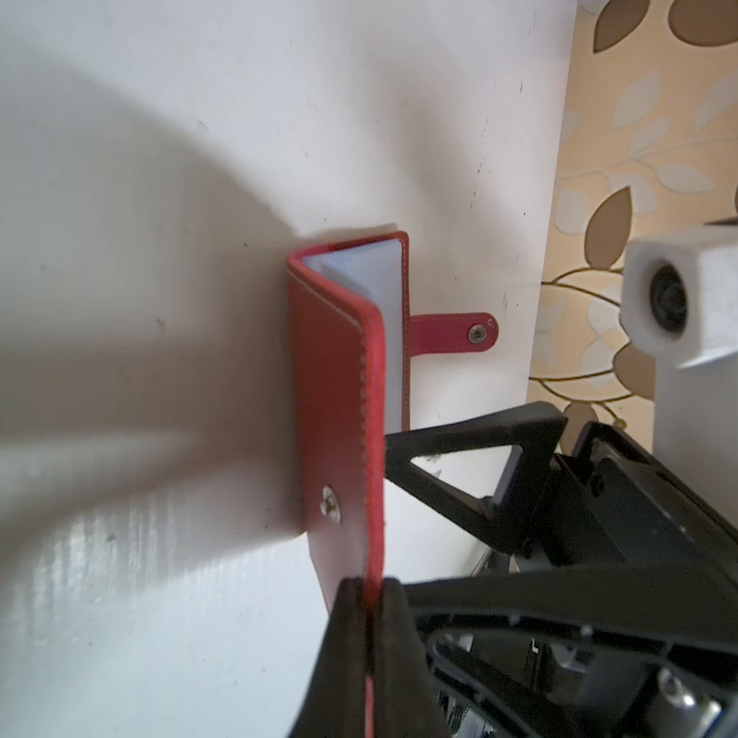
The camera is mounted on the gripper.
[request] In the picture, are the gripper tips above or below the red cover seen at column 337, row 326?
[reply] below
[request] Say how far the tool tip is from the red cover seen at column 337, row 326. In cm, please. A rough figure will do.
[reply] 6 centimeters
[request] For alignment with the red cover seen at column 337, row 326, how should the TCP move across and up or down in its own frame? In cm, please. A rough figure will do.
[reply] left: 1 centimeter and up: 5 centimeters
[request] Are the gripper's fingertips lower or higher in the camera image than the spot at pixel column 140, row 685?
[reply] higher
